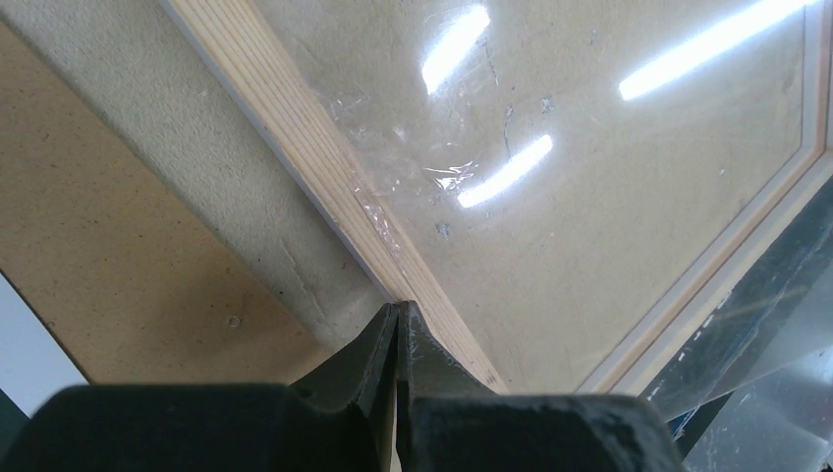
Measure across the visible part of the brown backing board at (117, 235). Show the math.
Real size ≈ 4.5 cm
Edges: (38, 314), (165, 189)
Apparent size = sqrt((165 - 38)^2 + (314 - 189)^2) = 178 px
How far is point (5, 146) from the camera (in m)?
0.099
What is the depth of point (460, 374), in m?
0.084
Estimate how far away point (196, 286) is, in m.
0.128
